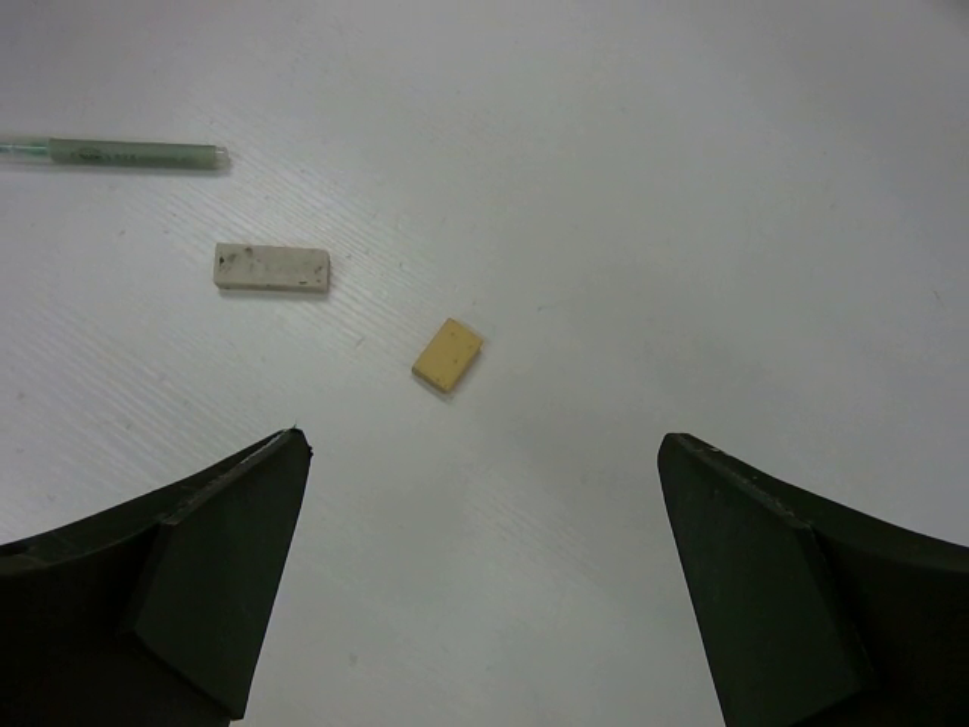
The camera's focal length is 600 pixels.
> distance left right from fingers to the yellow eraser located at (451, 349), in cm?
1.4 left
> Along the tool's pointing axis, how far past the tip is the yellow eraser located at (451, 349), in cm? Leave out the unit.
11.7
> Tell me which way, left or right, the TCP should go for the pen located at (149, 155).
left
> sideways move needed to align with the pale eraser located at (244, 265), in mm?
114 left
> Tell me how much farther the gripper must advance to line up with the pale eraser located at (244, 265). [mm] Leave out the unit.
140
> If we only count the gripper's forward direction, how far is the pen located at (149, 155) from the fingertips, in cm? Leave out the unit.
19.1
